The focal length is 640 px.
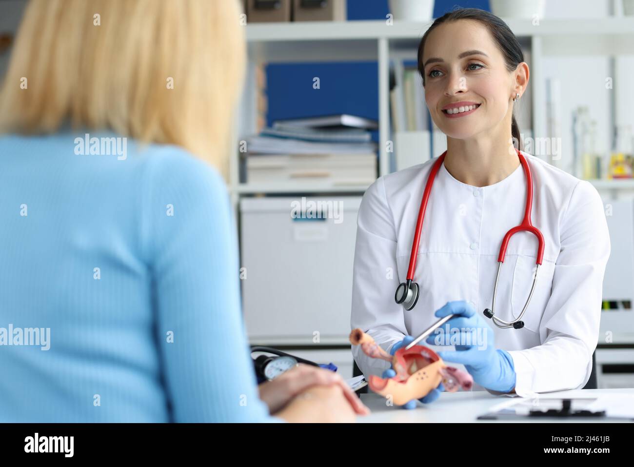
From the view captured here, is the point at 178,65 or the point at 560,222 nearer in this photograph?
the point at 178,65

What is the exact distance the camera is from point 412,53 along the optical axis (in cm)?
223

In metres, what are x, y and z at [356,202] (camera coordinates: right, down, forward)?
(0.13, -0.10, 2.09)

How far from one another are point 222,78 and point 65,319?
0.28m

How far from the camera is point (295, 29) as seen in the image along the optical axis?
2.09 metres

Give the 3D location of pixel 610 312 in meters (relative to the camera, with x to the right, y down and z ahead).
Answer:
(0.94, 0.25, 2.05)

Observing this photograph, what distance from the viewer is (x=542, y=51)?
2227mm

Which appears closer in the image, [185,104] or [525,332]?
[185,104]

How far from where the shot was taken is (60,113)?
617 mm

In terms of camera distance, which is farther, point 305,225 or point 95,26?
point 305,225

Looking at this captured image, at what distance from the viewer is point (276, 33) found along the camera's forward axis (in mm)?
2098

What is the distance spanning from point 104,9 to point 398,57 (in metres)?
1.76

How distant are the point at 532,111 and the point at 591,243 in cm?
84

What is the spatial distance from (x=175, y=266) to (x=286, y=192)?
162 cm

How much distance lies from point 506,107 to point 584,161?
803 millimetres

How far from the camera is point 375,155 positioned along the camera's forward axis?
210cm

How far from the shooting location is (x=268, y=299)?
211 cm

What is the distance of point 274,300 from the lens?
82.8 inches

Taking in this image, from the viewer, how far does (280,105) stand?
2.69m

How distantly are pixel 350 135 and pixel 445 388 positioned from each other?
125cm

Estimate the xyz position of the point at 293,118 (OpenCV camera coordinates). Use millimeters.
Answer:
(-88, -427, 2381)

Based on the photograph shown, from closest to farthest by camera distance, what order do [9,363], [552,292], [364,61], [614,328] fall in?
[9,363], [552,292], [614,328], [364,61]

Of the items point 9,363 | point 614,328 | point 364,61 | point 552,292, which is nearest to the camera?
point 9,363
